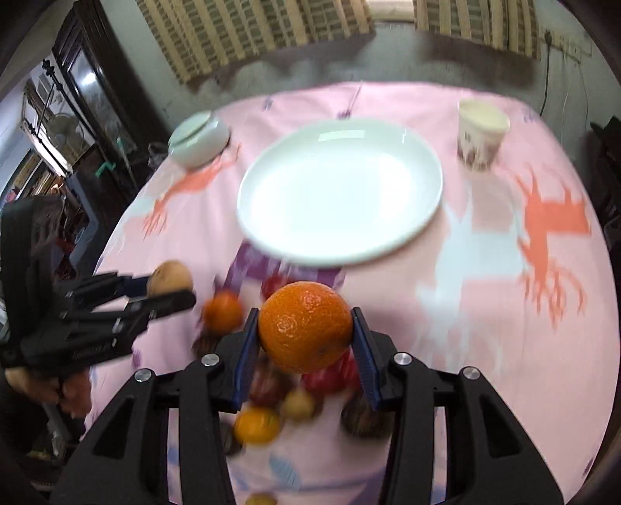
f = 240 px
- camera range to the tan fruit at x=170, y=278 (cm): 16.3
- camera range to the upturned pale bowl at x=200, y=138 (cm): 39.7
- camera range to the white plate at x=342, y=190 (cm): 29.2
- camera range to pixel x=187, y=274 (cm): 17.4
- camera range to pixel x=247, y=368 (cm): 7.9
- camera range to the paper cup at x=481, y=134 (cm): 19.3
